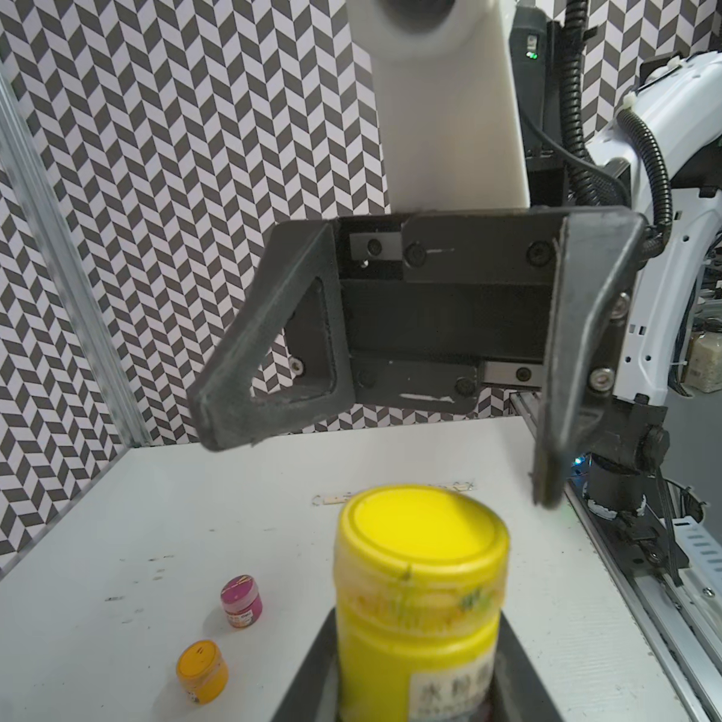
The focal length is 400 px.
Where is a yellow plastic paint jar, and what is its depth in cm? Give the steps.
Pixel: (421, 543)
Opposite edges: (336, 603), (502, 603)
Span in pixels = 502 − 336 = 166 px
True span ≈ 3.2 cm
Distance = focal length × true span / span in pixels = 400 × 3.2 / 166 = 7.7 cm
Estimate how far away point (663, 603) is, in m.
0.382
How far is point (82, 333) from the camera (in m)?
0.663
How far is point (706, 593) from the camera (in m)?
0.385
